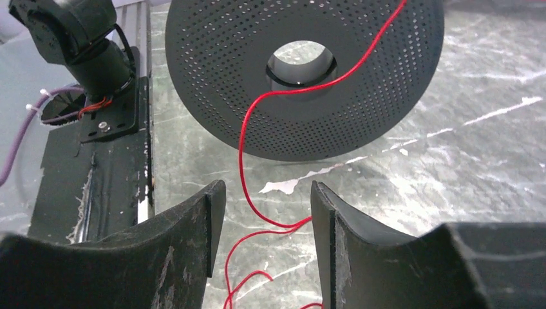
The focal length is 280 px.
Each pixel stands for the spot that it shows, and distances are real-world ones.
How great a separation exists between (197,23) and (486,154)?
28.6 centimetres

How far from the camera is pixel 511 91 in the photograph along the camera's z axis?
1.045 feet

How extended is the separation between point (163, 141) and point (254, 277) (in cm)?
19.6

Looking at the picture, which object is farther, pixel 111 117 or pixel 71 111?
pixel 71 111

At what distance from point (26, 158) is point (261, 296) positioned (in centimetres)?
33.4

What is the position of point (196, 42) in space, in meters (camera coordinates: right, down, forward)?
(-0.055, -0.075, 0.188)

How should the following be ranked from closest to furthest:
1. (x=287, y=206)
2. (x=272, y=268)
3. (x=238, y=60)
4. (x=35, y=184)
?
(x=238, y=60)
(x=272, y=268)
(x=287, y=206)
(x=35, y=184)

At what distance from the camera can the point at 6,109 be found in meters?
0.402

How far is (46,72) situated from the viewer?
0.455 metres

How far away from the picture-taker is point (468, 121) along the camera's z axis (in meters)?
0.299

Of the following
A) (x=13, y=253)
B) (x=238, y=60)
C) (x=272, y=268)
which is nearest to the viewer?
(x=13, y=253)

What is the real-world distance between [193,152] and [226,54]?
0.152 meters

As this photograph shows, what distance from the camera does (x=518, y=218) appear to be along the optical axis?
0.760ft

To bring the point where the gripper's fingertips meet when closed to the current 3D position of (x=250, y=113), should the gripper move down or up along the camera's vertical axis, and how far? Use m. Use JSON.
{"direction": "up", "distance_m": 0.050}

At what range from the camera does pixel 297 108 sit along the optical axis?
0.748 feet

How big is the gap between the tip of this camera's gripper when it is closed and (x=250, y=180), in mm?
137

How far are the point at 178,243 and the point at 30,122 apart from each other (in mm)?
434

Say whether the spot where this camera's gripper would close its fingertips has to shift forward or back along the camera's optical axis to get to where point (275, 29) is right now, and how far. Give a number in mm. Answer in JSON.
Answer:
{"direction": "forward", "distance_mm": 33}

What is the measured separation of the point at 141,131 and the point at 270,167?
0.573 feet

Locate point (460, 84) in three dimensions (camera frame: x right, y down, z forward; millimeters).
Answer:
(221, -84, 336)

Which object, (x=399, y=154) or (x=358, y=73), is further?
(x=399, y=154)

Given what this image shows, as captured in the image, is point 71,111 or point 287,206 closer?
point 287,206

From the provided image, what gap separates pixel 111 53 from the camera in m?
0.352

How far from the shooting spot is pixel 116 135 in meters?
0.339

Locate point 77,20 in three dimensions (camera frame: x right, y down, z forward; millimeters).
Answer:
(-212, -140, 291)

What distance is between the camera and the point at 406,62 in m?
0.201

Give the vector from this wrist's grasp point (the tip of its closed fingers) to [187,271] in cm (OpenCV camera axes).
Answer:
(-2.3, 1.8, -6.3)
